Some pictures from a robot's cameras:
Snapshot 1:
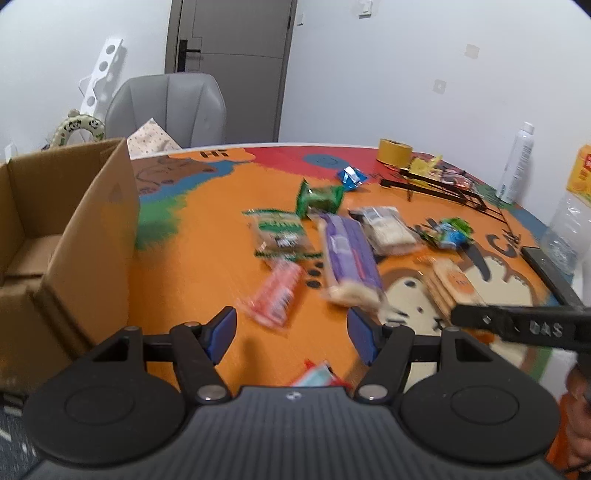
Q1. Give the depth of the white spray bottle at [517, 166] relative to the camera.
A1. It's 52.0cm away.

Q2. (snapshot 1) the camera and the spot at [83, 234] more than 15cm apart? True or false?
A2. False

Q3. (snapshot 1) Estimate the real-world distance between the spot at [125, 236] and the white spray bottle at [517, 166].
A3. About 81.4cm apart.

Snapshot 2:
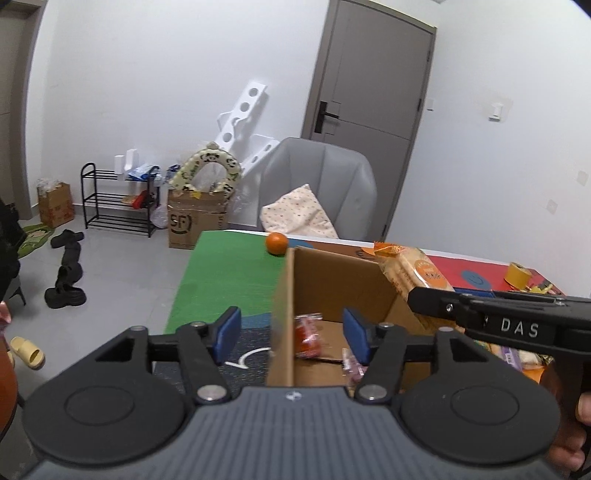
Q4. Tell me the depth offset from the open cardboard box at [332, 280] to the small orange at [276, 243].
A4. About 16.9cm.

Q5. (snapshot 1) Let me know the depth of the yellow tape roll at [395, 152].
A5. Looks like 56.4cm.

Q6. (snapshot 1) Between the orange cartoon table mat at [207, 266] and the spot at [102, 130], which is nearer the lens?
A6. The orange cartoon table mat at [207, 266], by the look of it.

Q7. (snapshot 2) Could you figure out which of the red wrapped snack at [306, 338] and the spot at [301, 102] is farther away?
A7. That's the spot at [301, 102].

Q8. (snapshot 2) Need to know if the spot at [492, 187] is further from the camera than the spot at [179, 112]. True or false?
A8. False

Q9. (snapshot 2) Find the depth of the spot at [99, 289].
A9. It's 126.1cm away.

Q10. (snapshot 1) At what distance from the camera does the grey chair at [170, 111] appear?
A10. The camera is 89.4cm from the grey chair at [170, 111].

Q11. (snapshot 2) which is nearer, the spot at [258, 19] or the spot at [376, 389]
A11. The spot at [376, 389] is the nearer one.

